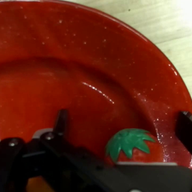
[request] Is the camera more than 30 cm away from the red plate seen at (49, 34)?
a) No
b) Yes
[reply] a)
[request] whether the spot at pixel (88, 163) is farther from the viewer than the spot at pixel (61, 43)
a) No
b) Yes
[reply] a)
[request] Where along the depth axis is the spot at pixel (103, 123), counting from the camera?
a) 32 cm
b) 16 cm
[reply] b)
[request] Depth estimate for the spot at pixel (83, 134), please.
a) 16 cm
b) 31 cm
[reply] a)
